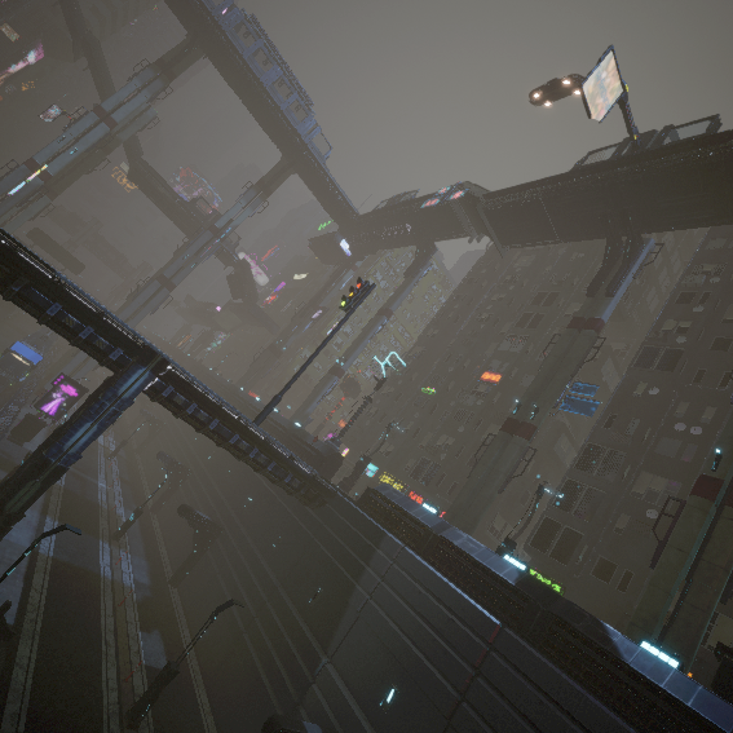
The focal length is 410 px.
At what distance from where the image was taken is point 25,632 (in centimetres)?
1725

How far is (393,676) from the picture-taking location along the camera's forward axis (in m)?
16.0

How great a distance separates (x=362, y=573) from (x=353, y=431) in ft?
85.6

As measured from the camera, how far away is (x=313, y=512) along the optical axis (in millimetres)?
25609

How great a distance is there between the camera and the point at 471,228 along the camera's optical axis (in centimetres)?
4469

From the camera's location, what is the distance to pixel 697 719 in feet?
34.8

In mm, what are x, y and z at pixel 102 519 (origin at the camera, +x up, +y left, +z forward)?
(-11356, 19471, 31121)

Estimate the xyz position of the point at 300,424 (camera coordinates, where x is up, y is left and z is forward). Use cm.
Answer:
(-538, 596, 3794)

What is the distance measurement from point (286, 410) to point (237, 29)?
53295 mm

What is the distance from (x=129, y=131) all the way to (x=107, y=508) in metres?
49.8

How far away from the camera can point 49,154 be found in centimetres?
4507

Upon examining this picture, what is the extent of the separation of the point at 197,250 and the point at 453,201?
32.0 m

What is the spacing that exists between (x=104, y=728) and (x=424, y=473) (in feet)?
82.6

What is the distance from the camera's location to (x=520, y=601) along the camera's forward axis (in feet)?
50.1

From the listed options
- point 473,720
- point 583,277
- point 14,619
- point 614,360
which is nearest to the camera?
point 473,720

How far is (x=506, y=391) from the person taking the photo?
3744 cm

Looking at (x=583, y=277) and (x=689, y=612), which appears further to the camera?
(x=583, y=277)

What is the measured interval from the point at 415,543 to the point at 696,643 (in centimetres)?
1133

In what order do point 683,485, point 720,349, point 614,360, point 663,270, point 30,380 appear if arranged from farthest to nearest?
point 30,380
point 663,270
point 614,360
point 720,349
point 683,485

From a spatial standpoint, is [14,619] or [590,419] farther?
[590,419]

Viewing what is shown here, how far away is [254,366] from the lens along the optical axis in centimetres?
5926

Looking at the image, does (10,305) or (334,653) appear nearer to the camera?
(334,653)

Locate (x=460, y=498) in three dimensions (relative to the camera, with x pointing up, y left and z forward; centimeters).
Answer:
(-804, -577, 2463)
